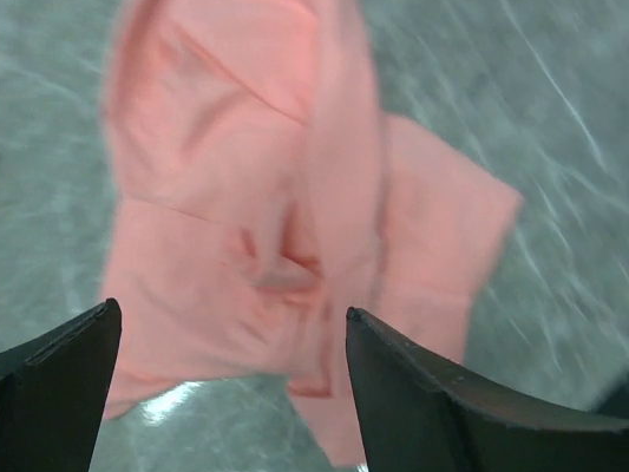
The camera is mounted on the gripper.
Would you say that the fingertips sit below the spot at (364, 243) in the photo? yes
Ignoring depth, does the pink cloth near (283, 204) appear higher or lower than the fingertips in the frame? higher
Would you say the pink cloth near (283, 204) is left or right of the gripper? right
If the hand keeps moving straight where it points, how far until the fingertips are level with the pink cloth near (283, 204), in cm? ~18.5 centimeters
